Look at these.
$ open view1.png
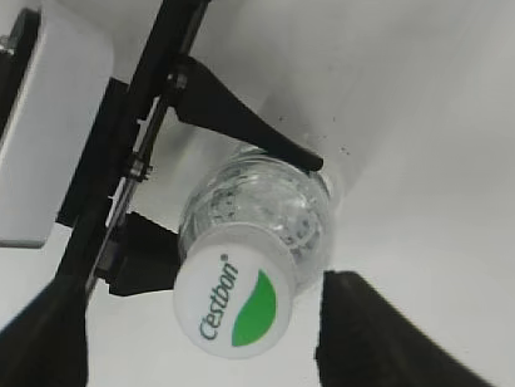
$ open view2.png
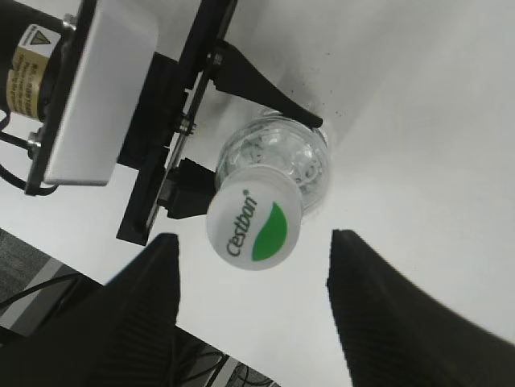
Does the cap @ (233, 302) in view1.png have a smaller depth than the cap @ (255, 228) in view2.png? no
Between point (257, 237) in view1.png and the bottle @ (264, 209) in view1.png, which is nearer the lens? point (257, 237) in view1.png
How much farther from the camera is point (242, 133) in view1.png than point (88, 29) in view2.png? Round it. 13 cm
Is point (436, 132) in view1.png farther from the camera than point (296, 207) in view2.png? yes
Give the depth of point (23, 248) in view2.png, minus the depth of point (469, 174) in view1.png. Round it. 90 cm
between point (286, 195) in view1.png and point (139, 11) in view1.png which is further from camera point (139, 11) in view1.png
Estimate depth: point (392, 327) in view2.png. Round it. roughly 7 cm
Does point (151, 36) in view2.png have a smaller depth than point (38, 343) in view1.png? no
